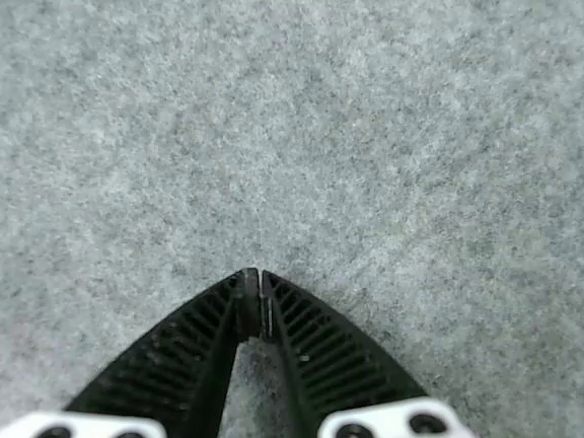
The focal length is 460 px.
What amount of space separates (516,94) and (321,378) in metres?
0.106

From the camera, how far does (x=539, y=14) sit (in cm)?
14.5

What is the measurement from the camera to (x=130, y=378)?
0.281 ft

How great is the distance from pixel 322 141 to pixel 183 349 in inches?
2.83

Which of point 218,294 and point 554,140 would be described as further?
point 554,140

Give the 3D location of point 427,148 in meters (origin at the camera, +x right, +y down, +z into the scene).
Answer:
(0.040, -0.021, 0.138)

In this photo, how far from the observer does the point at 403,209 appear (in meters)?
0.135

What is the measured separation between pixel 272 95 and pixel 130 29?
0.049 meters

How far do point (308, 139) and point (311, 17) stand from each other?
0.129 feet

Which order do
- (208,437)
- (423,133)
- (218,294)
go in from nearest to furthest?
(208,437) < (218,294) < (423,133)

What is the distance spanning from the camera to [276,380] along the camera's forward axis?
126 mm

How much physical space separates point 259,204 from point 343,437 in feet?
0.235

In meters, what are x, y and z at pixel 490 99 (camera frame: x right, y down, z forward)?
(0.060, -0.036, 0.140)

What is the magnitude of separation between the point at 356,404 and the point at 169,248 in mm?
70

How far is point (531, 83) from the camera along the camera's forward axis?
0.141m

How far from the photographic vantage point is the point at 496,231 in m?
0.135

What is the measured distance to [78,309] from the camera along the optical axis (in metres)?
0.126

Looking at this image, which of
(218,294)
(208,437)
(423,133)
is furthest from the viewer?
(423,133)

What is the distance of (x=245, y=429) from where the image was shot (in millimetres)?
125

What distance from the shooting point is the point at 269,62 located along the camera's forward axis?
0.139 metres

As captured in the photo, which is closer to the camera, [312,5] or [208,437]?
[208,437]

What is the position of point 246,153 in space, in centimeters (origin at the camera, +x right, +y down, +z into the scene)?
(-1.3, -1.9, 13.4)
